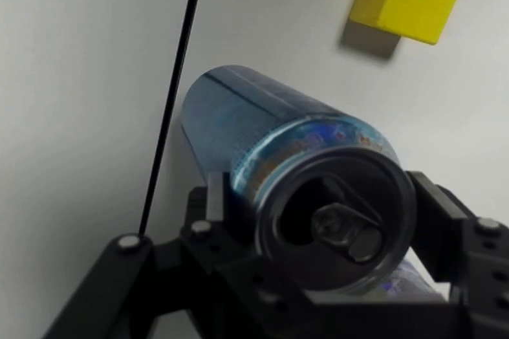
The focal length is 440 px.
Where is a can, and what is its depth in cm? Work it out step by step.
Position in the image: (319, 183)
Endpoints: (252, 230), (342, 112)
Span in the image = sqrt((342 - 252)^2 + (230 - 112)^2) = 148 px
Real span ≈ 5.0 cm
Depth = focal length * real span / span in the image = 440 * 5.0 / 148 = 14.9 cm
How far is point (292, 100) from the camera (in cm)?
17.1
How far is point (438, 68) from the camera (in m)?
0.38
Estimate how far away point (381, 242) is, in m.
0.15
